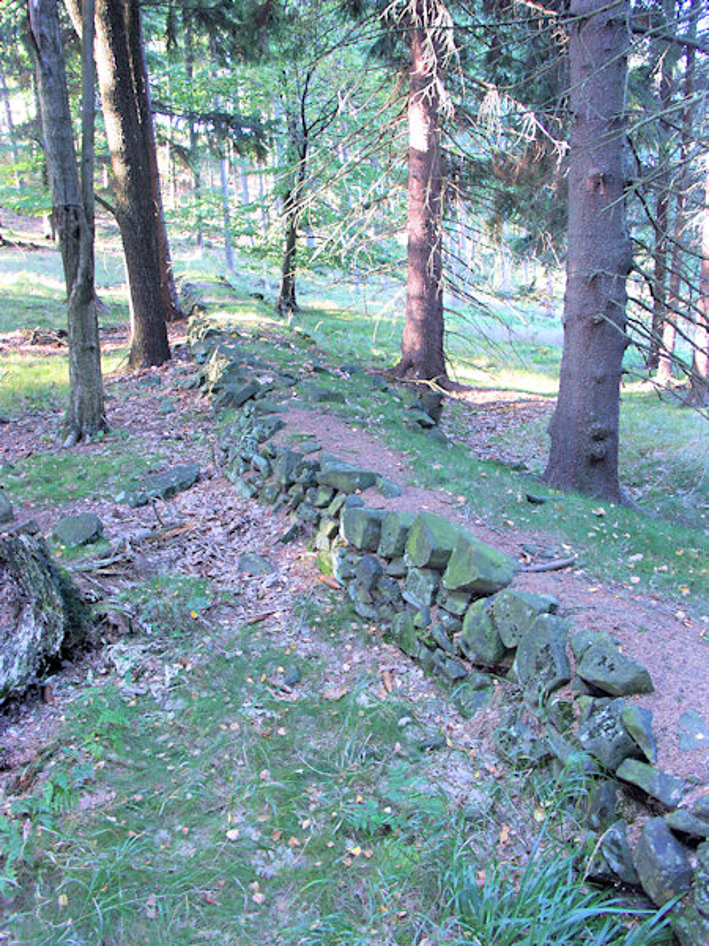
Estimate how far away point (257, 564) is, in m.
5.11
